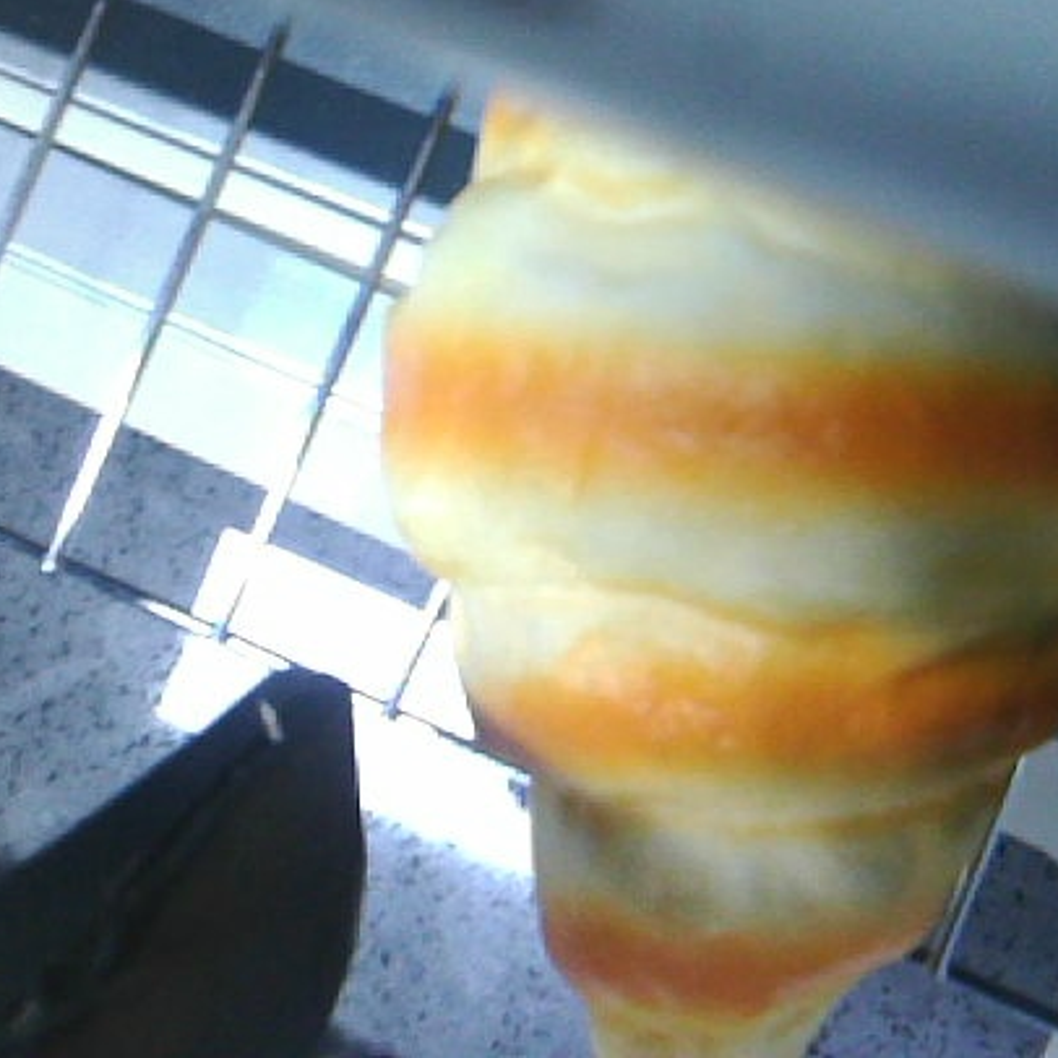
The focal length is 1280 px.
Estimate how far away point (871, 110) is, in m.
0.11
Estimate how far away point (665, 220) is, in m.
0.11
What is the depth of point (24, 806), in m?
0.23
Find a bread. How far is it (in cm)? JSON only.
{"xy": [788, 509], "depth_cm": 10.8}
